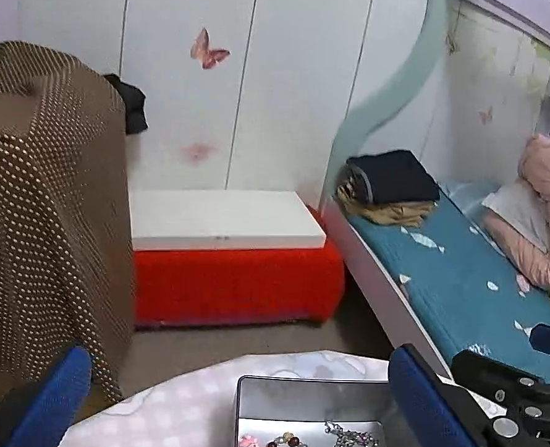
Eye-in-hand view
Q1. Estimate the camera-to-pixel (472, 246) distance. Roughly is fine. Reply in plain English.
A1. Roughly 1.2 meters from the viewpoint.

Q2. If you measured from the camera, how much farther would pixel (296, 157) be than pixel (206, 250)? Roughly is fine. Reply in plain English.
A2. Around 0.3 meters deeper.

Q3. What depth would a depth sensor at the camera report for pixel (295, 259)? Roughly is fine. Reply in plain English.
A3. I'd say 1.2 meters.

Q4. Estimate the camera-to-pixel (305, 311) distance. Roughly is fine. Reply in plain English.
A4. Depth: 1.3 meters.

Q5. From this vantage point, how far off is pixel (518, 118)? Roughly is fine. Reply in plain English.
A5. I'd say 1.5 meters.

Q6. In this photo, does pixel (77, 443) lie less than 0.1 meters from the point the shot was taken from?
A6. No

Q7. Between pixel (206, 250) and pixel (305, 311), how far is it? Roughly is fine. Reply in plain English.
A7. I get 0.4 meters.

